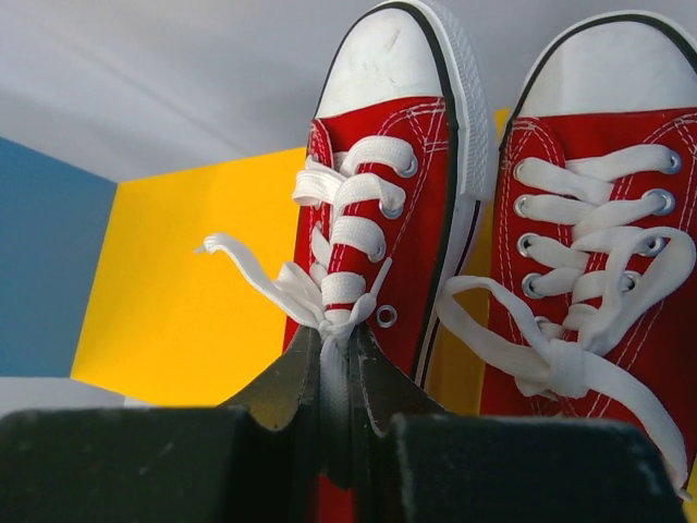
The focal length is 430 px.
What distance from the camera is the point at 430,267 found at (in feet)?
0.478

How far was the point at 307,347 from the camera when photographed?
0.357ft

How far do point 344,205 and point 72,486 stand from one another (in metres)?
0.120

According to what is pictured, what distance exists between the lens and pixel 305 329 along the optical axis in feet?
0.402

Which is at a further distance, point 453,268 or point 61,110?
point 61,110

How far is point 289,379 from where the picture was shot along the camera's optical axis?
8.8 cm

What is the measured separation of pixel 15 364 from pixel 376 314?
0.389 m

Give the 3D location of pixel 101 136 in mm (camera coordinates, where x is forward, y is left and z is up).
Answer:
(607, 354, 184)

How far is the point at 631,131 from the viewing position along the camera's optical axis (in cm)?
15.2

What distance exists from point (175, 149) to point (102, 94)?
135mm

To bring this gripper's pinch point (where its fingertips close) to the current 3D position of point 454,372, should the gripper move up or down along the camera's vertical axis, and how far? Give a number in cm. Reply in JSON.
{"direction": "down", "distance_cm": 3.2}

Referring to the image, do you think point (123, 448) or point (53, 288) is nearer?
point (123, 448)

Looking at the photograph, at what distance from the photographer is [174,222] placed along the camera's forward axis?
37.1cm

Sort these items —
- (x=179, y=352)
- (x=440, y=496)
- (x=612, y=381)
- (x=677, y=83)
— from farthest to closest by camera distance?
(x=179, y=352) → (x=677, y=83) → (x=612, y=381) → (x=440, y=496)

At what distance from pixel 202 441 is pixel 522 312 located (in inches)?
5.06

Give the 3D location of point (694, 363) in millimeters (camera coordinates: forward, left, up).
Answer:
(126, -103, -29)

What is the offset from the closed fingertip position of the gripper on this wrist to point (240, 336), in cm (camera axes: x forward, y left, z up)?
(14.8, 7.2, -2.9)

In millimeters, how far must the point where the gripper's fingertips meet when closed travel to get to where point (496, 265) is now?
68

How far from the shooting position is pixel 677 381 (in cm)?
12.4

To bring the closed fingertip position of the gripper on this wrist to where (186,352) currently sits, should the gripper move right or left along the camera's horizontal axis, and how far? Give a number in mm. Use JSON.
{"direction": "left", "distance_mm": 119}

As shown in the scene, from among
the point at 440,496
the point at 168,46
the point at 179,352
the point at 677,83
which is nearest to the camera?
the point at 440,496

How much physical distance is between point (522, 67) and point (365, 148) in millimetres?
274

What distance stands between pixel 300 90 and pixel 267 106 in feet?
0.179

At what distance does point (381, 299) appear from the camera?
13.7 cm

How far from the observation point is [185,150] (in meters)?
0.617

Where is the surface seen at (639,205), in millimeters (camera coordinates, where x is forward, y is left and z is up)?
(140, -97, 20)

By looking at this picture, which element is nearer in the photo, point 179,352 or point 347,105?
point 347,105
